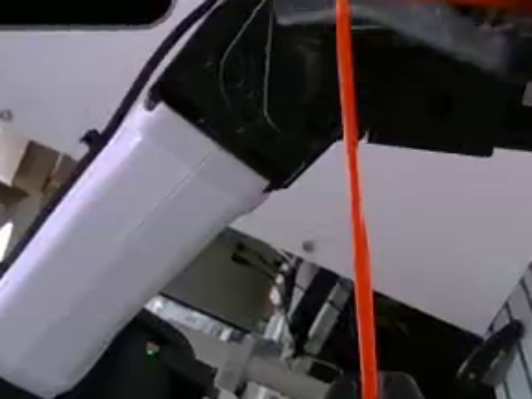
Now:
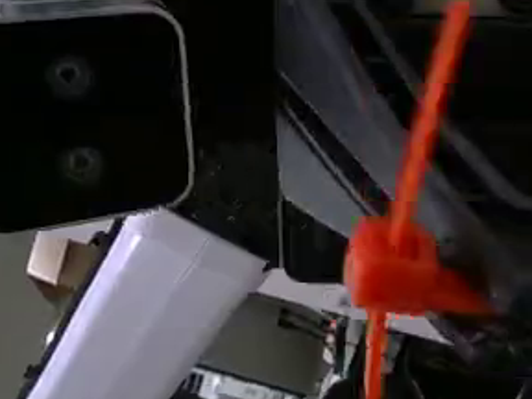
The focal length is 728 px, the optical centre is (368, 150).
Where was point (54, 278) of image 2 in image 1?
[9, 178]
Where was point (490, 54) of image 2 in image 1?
moved
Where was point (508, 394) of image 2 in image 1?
[447, 358]
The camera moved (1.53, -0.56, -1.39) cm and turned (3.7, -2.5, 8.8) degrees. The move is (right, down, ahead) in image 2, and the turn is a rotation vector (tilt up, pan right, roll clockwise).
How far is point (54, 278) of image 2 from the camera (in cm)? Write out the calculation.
Same point in image 1: (9, 178)
Lens distortion: small
Without the rotation = (9, 178) rotated by (-3.7, 2.5, -8.8) degrees = (57, 276)
Shift in x = 57 - 54 = 3 px, too small to triangulate
Estimated depth ≈ 317.8 cm
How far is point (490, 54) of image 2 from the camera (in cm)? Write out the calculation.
Same point in image 1: it moved, so can't triangulate
Estimated depth ≈ 11.9 cm
